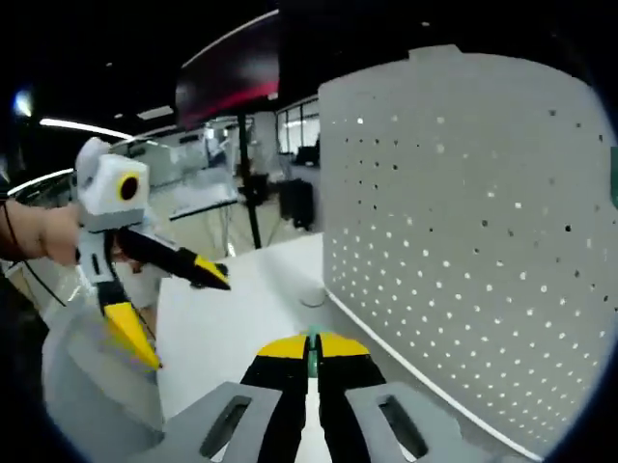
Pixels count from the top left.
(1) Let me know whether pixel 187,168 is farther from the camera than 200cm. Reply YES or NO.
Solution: YES
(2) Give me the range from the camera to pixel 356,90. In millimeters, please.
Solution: ~193mm
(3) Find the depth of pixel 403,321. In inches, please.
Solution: ~9.3in
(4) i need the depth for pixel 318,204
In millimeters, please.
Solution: ~2525mm
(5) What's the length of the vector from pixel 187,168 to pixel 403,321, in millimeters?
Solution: ~5539mm
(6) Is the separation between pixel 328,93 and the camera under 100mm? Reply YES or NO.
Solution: NO
